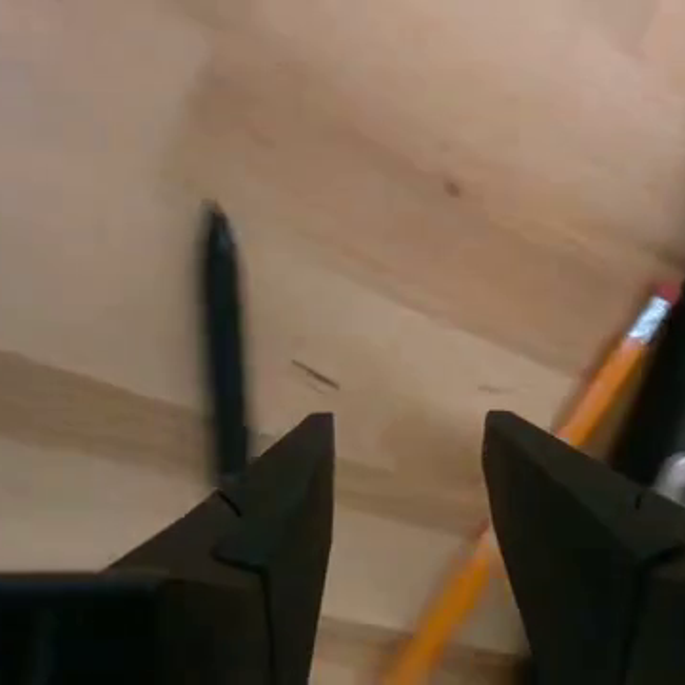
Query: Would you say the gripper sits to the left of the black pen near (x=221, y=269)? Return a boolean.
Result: False
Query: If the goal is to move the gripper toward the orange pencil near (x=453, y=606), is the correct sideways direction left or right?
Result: right
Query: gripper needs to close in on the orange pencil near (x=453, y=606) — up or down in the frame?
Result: down
